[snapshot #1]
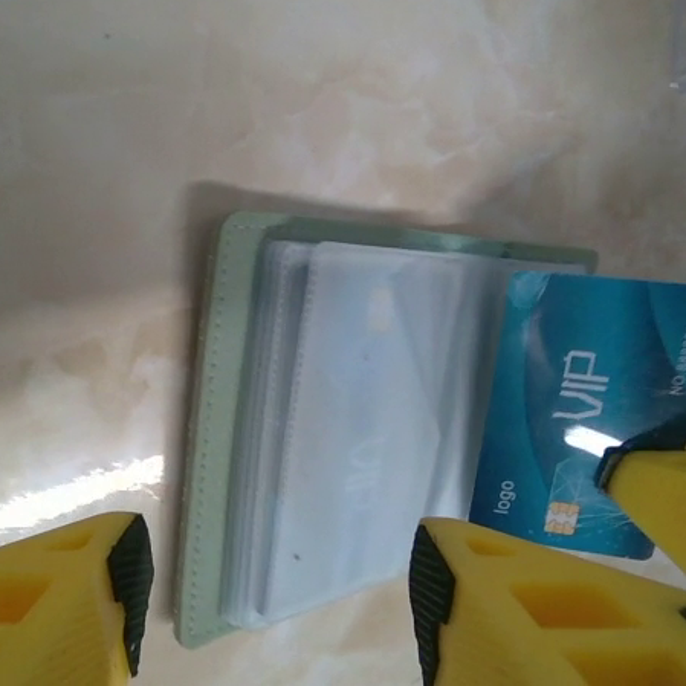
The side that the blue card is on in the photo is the right.
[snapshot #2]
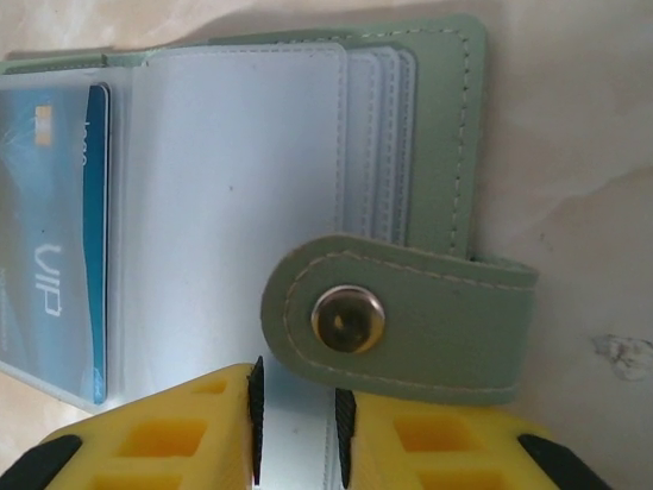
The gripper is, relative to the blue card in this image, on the right.
